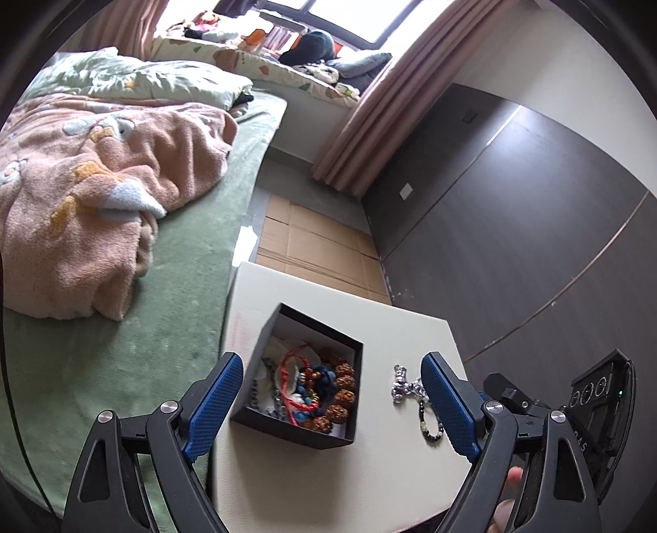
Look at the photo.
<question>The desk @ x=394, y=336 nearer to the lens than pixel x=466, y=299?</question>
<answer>Yep.</answer>
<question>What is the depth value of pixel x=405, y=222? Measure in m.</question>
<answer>That's 1.302 meters.</answer>
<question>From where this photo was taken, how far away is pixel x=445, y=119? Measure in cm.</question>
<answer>Its depth is about 116.5 centimeters.</answer>
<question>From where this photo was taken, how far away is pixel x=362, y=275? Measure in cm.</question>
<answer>125.4 centimeters, roughly.</answer>
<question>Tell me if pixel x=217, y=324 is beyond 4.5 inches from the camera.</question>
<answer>Yep.</answer>
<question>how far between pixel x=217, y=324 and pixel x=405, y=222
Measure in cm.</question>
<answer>It comes to 123.1 centimeters.</answer>
